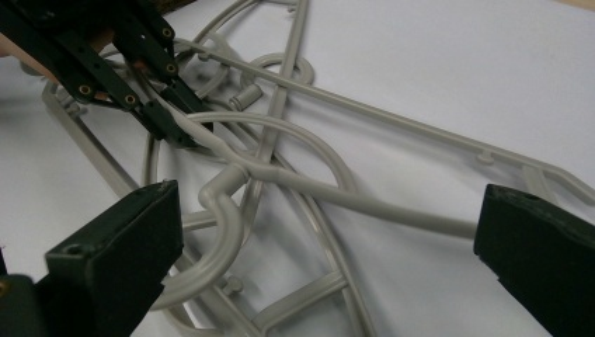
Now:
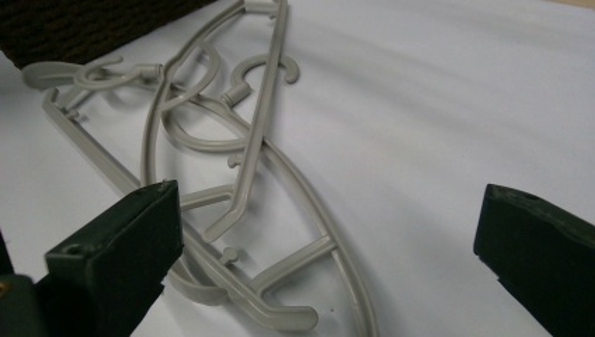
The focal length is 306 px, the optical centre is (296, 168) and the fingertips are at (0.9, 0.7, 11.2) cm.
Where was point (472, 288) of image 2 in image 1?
out of view
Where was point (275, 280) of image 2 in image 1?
[283, 317]
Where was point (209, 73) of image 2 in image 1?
[220, 72]
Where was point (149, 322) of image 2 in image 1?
out of view
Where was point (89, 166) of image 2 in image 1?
[88, 167]
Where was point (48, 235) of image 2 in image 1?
[46, 241]
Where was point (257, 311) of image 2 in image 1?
out of view
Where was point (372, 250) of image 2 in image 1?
[385, 290]
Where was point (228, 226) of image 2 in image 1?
[233, 246]
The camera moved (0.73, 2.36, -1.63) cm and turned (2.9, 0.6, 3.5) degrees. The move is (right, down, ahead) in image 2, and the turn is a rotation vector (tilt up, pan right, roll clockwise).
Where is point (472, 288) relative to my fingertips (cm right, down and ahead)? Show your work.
Match in image 1: out of view, so can't triangulate
Depth: about 15.7 cm
Right of the camera = (x - centre x) * depth / focal length = (472 - 296) * 15.7 / 306 = 9.0 cm
Down from the camera = (y - centre y) * depth / focal length = (288 - 168) * 15.7 / 306 = 6.2 cm
From the fingertips = (right, down, depth) - fingertips = (9.0, 6.2, 15.7) - (0.9, 0.7, 11.2) = (8.1, 5.5, 4.5) cm
Is that point where the fingertips would close? no
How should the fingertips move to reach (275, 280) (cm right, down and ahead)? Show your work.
Match in image 1: (283, 317)
Lens distortion: small
Corrected for the turn = (283, 317) rotated by (-2.9, -0.6, -3.5) degrees = (289, 337)
Parallax in y = 337 - 280 = 57 px
Pixels from centre = 337 - 168 = 169 px
Depth = (focal length * move down - pixels from centre * move ahead) / parallax = (306 * 2.36 - 169 * (-1.63)) / 57 = (722.16 - (-275.47)) / 57 = 997.63 / 57 = 17.5 cm
Right of the camera = (x - centre x) * depth / focal length = (275 - 296) * 17.5 / 306 = -1.2 cm
Down from the camera = (y - centre y) * depth / focal length = (280 - 168) * 17.5 / 306 = 6.4 cm
From the fingertips = (right, down, depth) - fingertips = (-1.2, 6.4, 17.5) - (0.9, 0.7, 11.2) = (-2.1, 5.7, 6.3) cm
Is that point where the fingertips would close? no
